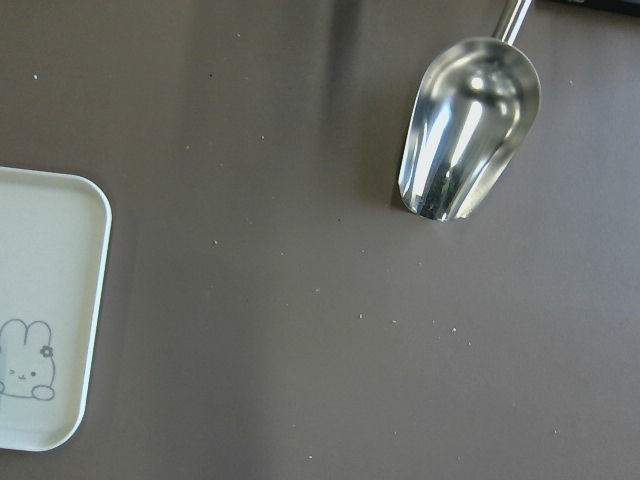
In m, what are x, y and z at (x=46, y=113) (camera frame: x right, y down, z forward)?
(-0.235, -0.107, 0.394)

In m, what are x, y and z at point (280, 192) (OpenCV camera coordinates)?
(-0.035, -0.040, 0.397)

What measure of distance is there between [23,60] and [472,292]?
435mm

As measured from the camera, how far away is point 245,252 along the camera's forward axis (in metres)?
0.39

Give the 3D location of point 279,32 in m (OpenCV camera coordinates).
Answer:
(-0.037, -0.182, 0.407)

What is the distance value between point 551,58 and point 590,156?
9.5cm

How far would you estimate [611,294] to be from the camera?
0.40 m

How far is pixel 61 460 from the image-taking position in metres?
0.37

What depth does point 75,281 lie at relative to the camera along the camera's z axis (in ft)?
1.25

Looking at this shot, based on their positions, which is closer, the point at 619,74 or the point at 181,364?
the point at 181,364

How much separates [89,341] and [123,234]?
0.298 ft

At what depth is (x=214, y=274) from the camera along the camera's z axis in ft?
1.28

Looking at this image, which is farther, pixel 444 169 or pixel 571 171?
pixel 571 171

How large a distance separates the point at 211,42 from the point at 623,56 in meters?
0.37

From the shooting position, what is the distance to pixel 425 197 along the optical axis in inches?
15.13

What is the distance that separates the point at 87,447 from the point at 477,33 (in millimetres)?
485

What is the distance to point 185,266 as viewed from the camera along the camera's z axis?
0.39 metres

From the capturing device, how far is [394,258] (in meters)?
0.40

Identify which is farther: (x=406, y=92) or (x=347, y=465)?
(x=406, y=92)

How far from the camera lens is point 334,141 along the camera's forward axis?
40.2 centimetres

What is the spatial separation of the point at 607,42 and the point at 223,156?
0.36 meters
